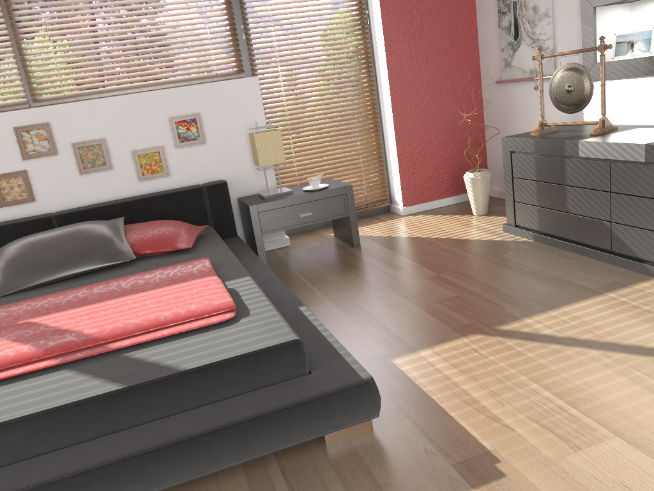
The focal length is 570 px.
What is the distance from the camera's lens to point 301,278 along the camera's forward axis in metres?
3.36

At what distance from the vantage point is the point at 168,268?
2661mm

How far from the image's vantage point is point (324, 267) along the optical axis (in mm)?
3499

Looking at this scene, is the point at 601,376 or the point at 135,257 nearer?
the point at 601,376

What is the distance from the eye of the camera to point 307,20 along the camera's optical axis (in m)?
4.13

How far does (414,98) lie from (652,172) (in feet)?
6.99

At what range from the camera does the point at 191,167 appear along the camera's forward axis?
3.80 m

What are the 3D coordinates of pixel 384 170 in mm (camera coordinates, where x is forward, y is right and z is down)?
(4573, 467, -606)

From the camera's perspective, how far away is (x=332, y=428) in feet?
5.63

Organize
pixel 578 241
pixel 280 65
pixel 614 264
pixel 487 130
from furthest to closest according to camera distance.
pixel 487 130
pixel 280 65
pixel 578 241
pixel 614 264

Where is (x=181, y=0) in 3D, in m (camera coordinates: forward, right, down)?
(3.84, -0.99, -1.66)

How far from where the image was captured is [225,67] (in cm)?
401

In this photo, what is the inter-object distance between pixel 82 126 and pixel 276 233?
1.45 metres

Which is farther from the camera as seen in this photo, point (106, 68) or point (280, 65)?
point (280, 65)

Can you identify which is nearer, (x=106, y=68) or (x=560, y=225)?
(x=560, y=225)

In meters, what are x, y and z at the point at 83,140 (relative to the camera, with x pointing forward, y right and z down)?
(3.56, -1.53, -0.66)

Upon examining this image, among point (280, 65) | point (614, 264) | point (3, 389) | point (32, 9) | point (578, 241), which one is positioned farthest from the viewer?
point (280, 65)

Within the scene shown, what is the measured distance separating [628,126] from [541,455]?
2.27 m

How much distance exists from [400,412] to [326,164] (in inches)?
110

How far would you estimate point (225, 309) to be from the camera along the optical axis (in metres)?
2.05

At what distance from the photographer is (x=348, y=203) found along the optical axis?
3.75m

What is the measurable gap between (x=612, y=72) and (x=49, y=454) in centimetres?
334

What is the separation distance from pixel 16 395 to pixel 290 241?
2.65 m
